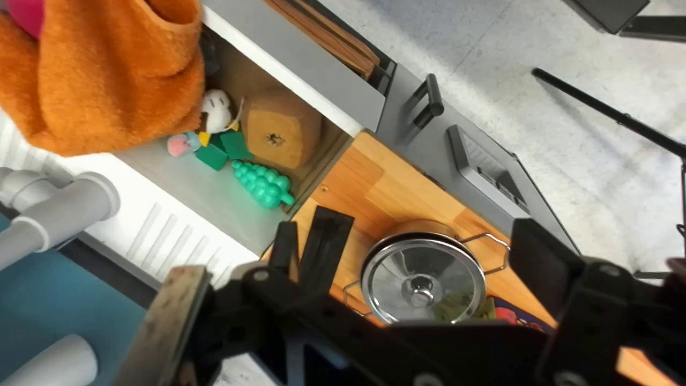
[request] How distant is the spot at (639, 111) from the spot at (549, 253)? (in centimetres) Use a full sentence.
[reply] The 3D distance between the spot at (549, 253) and the spot at (639, 111) comes to 87.1 cm.
[request] Please tell me the depth of the spot at (639, 111) as seen from the camera. (in centimetres) Use a full sentence.
[reply] In camera coordinates, the spot at (639, 111) has a depth of 79.3 cm.
[request] From the camera's viewpoint, is the spot at (213, 74) closer in than the spot at (569, 54)?
[reply] Yes
[request] What's the camera-distance offset of the spot at (448, 44) beyond the spot at (117, 244)? (in centimetres) Use a full sentence.
[reply] The depth gap between the spot at (117, 244) and the farther spot at (448, 44) is 40.4 cm.
[request] Camera distance of the spot at (549, 253)? (in centimetres) Use a full sentence.
[reply] In camera coordinates, the spot at (549, 253) has a depth of 12.8 cm.
[request] Estimate how far from the lens the spot at (349, 154) is. (in centimetres) Tell me briefly.
[reply] The depth of the spot at (349, 154) is 31.8 cm.
